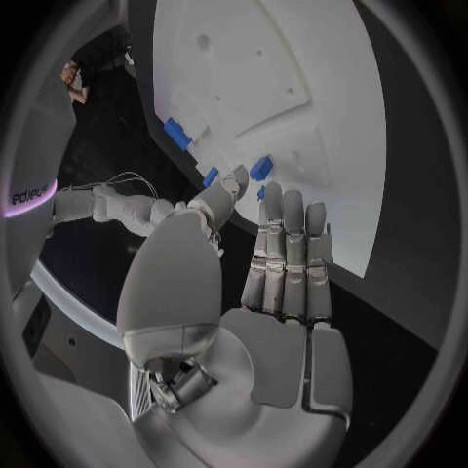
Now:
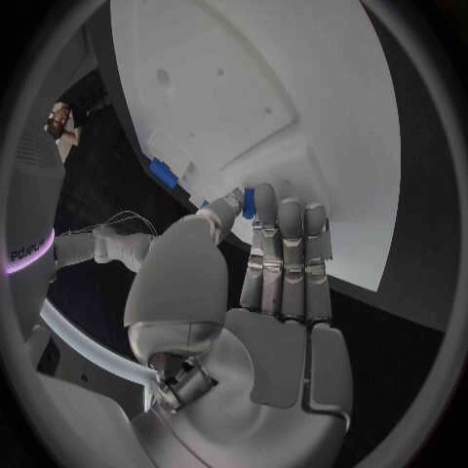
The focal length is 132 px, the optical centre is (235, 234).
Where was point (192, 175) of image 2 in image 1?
[205, 140]
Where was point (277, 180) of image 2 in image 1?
[287, 151]
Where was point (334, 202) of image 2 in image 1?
[334, 180]
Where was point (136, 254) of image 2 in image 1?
[136, 216]
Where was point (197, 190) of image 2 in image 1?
[206, 157]
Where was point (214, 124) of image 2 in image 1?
[240, 92]
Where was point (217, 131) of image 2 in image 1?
[242, 99]
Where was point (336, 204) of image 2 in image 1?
[335, 182]
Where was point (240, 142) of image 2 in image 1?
[260, 112]
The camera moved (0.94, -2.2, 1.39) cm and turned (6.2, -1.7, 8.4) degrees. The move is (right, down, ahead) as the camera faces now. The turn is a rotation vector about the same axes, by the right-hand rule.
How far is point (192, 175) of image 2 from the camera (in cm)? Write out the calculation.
Match in image 1: (205, 140)
Lens distortion: too large to triangulate
Depth ≈ 21.2 cm
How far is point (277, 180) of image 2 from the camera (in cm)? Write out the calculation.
Match in image 1: (287, 151)
Lens distortion: too large to triangulate
Depth ≈ 9.8 cm
